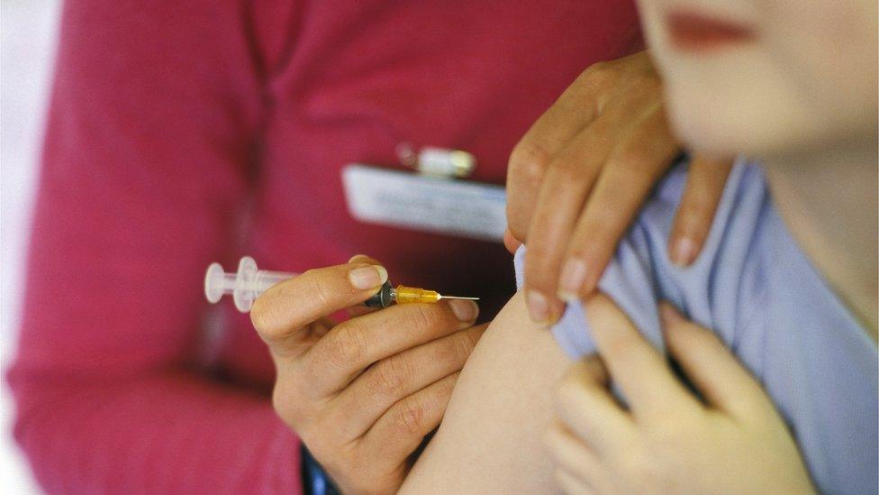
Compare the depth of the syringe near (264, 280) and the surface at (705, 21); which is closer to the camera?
The surface at (705, 21)
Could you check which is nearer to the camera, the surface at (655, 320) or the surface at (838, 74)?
The surface at (838, 74)
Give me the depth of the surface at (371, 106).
56.4 cm
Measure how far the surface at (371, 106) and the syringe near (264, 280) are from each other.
10.8 cm
